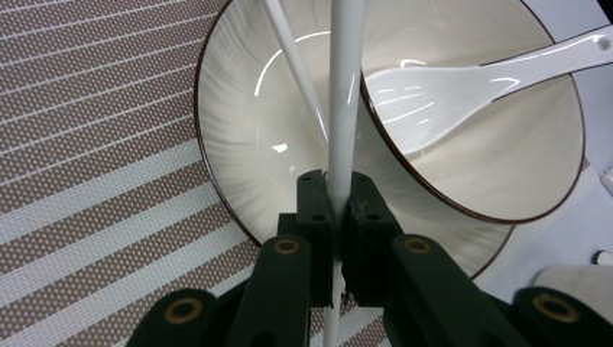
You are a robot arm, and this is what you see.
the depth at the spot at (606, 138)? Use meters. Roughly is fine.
0.26m
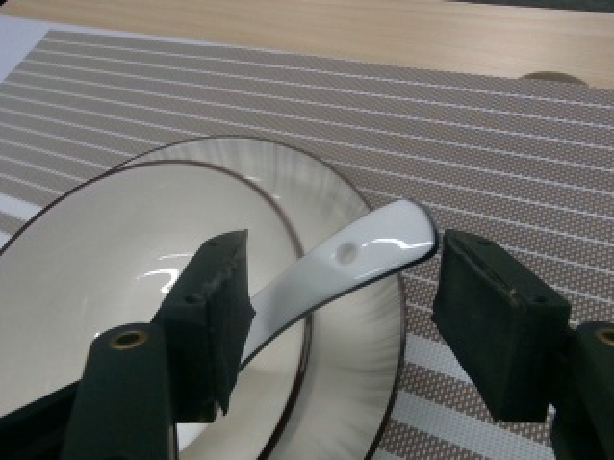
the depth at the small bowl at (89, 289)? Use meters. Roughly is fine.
0.16m
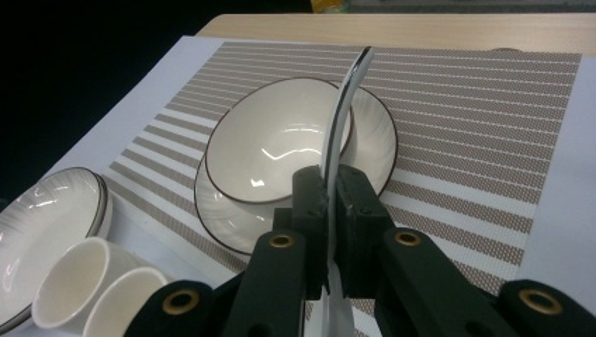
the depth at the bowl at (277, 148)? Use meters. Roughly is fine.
0.28m
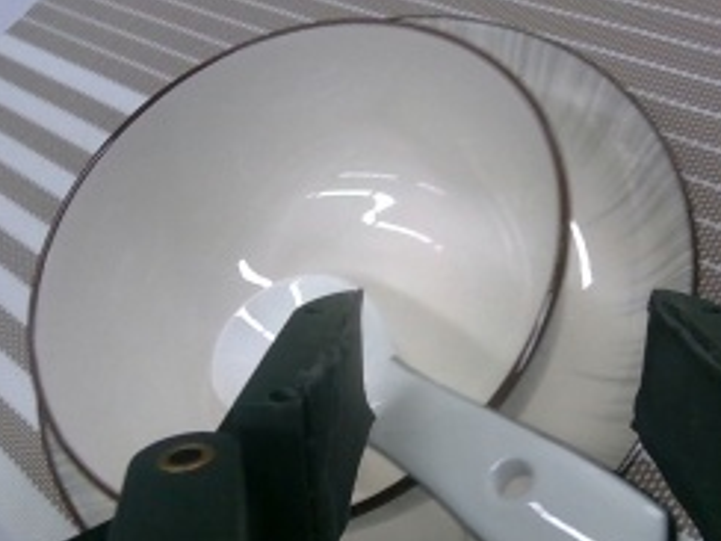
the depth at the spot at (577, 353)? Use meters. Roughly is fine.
0.17m
